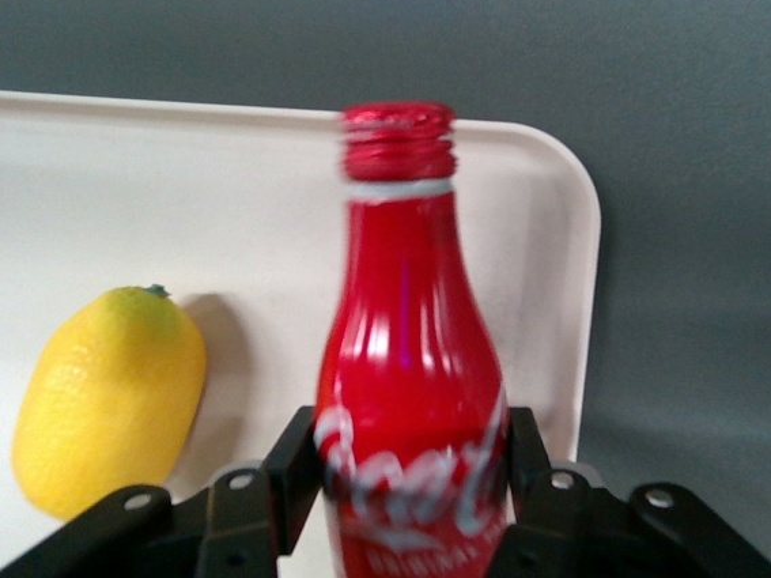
The breadth of the lemon is about 2.1 inches.
The Euclidean distance from the lemon near (110, 396) to the coke bottle near (407, 374) measures 4.3 inches.
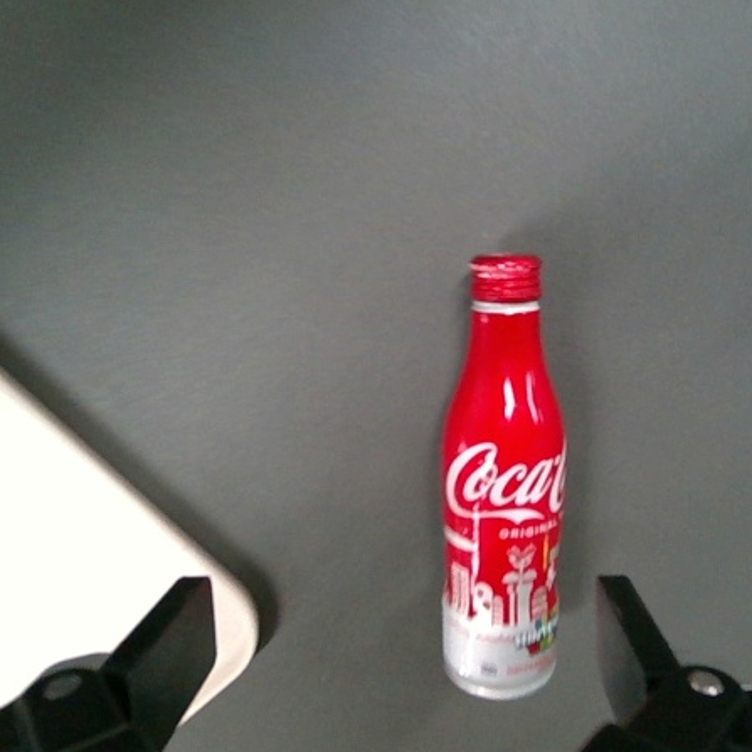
The breadth of the coke bottle is about 1.9 inches.
The Euclidean distance from the tray near (29, 500) to the coke bottle near (502, 500) measures 8.7 inches.
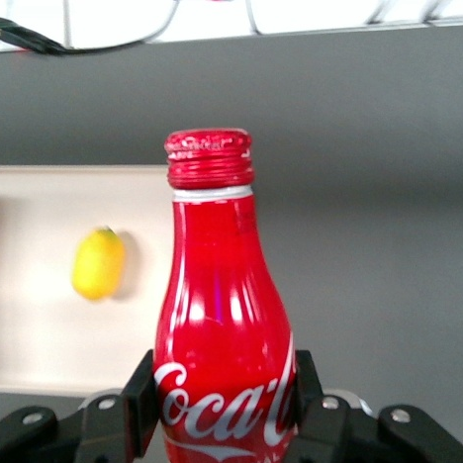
The breadth of the ridged red cap is about 0.7 inches.
The Euclidean distance from the ridged red cap near (209, 158) to the coke bottle near (221, 342) measures 2.2 inches.
